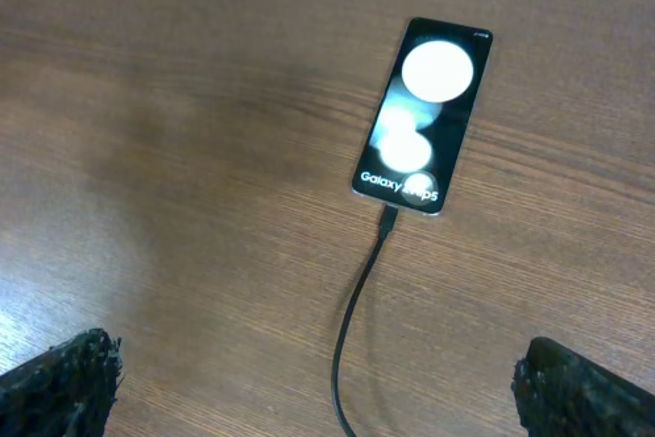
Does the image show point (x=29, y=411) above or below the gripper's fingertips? Point (x=29, y=411) appears below the gripper's fingertips in the image.
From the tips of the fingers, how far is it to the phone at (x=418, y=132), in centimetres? 27.0cm, roughly.
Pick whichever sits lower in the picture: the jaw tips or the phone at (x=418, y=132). In the picture, the jaw tips appear lower than the phone at (x=418, y=132).
